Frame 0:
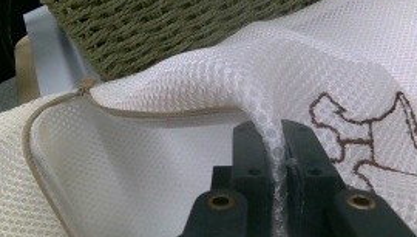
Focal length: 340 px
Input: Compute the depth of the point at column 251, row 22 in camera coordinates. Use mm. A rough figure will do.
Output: 290 mm
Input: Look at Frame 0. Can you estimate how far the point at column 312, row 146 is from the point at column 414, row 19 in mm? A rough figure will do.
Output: 229 mm
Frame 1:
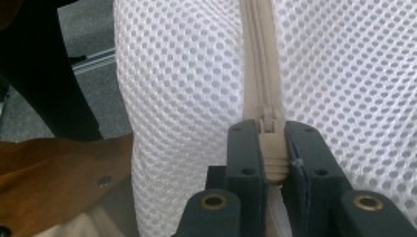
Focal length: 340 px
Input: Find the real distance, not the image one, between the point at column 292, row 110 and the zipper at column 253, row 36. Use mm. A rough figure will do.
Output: 31 mm
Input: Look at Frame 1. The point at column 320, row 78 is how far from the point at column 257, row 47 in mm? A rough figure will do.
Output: 28 mm
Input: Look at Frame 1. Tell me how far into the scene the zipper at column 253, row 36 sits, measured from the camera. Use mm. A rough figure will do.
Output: 124 mm
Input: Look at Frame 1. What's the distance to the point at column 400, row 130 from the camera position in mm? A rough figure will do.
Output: 110 mm
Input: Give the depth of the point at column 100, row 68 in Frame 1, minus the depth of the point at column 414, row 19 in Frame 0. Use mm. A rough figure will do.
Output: 1138 mm
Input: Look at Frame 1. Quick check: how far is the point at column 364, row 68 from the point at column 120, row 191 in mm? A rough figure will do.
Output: 279 mm
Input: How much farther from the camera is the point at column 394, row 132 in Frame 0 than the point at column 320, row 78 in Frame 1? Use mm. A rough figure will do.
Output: 64 mm
